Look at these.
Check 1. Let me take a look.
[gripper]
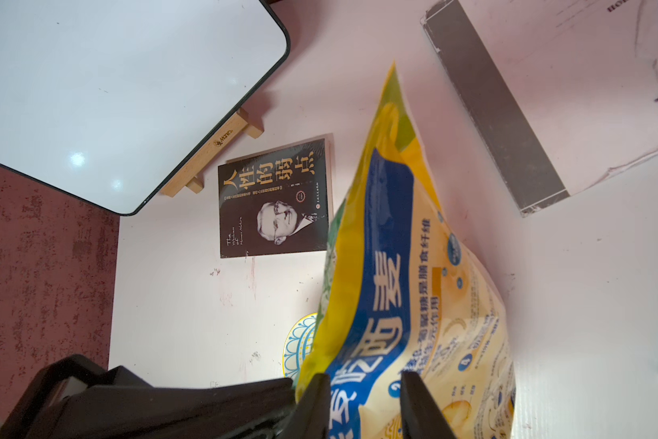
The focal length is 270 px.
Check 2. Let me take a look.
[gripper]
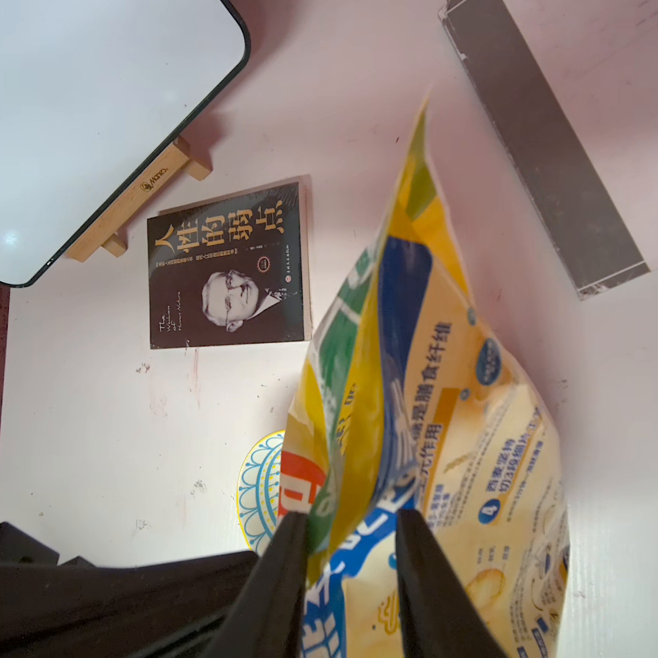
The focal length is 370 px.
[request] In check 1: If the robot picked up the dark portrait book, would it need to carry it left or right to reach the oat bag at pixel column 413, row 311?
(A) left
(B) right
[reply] (B)
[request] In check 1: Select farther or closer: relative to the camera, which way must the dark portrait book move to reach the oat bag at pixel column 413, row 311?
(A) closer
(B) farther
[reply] (A)
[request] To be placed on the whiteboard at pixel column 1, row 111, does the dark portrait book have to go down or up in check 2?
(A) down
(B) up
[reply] (B)
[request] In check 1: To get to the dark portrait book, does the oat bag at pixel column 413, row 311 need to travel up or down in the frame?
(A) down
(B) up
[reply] (B)
